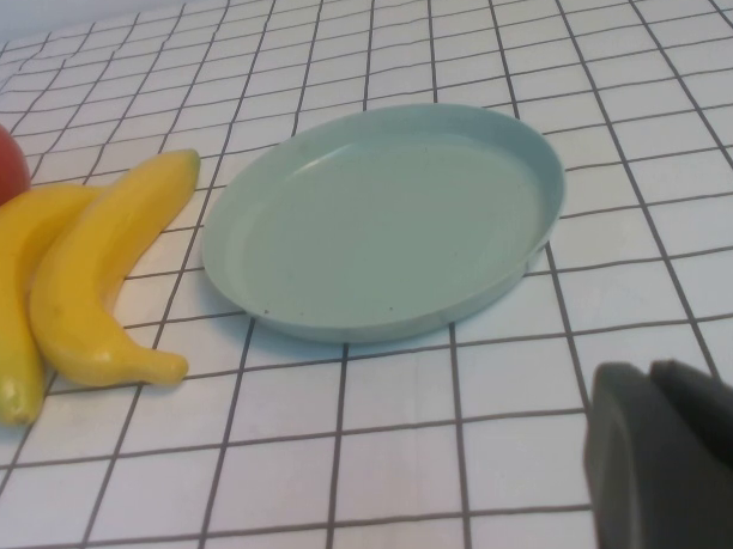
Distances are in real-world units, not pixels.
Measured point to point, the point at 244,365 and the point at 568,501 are 0.163 m apart.
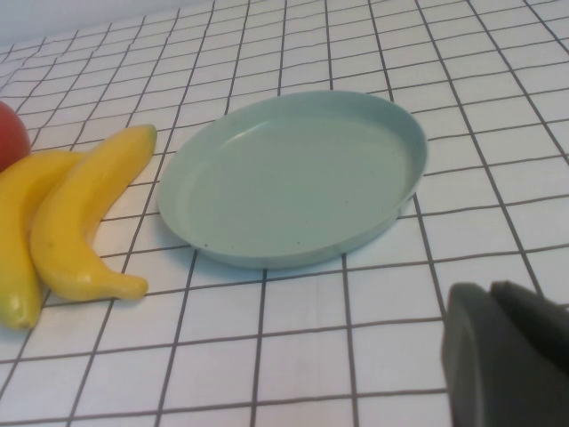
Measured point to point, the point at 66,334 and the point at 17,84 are 0.467 m apart.
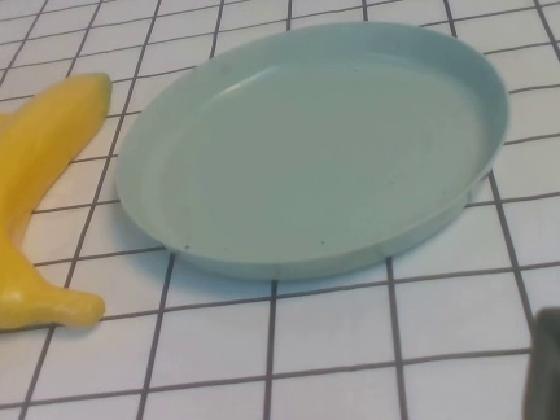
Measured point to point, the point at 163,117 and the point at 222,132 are 0.034 m apart.
